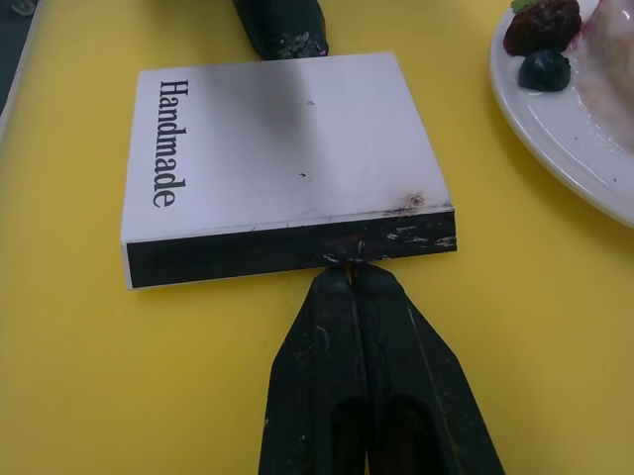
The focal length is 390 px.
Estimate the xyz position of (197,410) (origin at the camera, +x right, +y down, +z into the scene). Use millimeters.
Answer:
(-27, 40, 87)

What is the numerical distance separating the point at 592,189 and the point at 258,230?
3.58 inches

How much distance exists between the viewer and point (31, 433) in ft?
0.28

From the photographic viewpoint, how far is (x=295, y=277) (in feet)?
0.33

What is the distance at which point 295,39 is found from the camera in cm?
13.3

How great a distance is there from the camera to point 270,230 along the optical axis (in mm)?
95

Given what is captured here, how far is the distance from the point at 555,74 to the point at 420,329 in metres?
0.10

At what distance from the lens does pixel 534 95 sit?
118 millimetres

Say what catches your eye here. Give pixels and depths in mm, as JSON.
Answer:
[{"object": "black striking strip", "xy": [287, 253], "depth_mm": 98}]

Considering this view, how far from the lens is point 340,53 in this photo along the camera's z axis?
0.479 feet

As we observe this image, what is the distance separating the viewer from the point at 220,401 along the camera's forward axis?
88 mm

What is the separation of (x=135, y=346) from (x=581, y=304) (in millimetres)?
116

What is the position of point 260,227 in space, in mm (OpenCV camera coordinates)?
(-14, -2, 96)

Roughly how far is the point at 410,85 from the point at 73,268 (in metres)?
0.12

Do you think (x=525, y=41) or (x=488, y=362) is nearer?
(x=488, y=362)

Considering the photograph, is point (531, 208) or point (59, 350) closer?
point (59, 350)

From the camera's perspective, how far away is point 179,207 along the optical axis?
0.10 metres

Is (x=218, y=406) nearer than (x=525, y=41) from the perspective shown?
Yes
